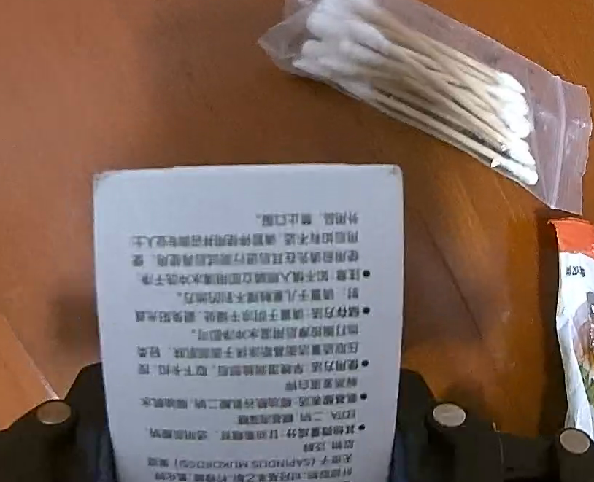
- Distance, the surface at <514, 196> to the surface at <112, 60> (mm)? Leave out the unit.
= 148
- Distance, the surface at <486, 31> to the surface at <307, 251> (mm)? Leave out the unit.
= 126
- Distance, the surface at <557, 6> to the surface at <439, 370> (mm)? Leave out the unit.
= 156
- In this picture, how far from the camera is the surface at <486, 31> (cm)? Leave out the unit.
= 14.6
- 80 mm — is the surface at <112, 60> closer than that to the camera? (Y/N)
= N
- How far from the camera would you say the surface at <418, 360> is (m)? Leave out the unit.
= 0.151
